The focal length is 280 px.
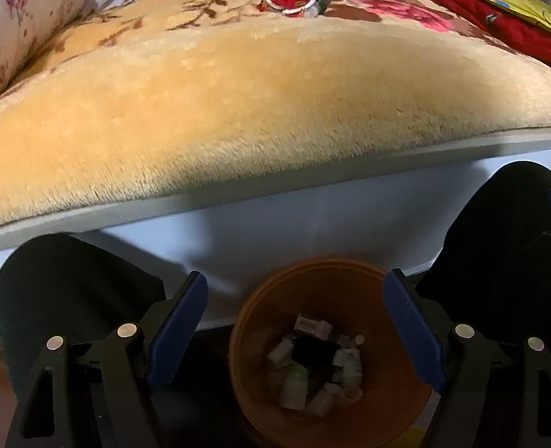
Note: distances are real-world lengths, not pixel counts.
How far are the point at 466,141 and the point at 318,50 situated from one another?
0.147 metres

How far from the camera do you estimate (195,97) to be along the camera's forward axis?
0.431 ft

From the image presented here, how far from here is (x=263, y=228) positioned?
0.249 m

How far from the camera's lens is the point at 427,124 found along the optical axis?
15.5 cm

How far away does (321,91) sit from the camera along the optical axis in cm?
13.8

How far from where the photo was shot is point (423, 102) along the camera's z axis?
0.147 m

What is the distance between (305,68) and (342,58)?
0.97 inches

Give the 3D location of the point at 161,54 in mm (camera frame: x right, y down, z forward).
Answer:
(-78, -110, 149)

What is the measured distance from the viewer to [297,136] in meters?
0.145

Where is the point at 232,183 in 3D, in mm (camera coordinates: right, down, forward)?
(-26, -23, 161)

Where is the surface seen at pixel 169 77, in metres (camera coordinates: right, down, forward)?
(-0.062, -0.082, 0.135)

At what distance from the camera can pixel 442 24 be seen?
343mm

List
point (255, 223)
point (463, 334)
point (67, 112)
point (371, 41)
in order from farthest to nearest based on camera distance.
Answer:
1. point (255, 223)
2. point (371, 41)
3. point (67, 112)
4. point (463, 334)

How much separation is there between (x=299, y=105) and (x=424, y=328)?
121mm

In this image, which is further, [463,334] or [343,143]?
[343,143]

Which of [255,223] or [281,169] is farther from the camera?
[255,223]

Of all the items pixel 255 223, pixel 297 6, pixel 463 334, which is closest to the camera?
pixel 463 334

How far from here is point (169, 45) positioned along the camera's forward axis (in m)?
0.159

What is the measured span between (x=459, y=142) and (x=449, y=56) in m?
0.072

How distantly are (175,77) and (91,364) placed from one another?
14.4cm

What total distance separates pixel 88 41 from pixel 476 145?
0.480 metres

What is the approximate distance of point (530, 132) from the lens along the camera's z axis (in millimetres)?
202

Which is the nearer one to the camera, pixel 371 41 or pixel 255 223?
pixel 371 41
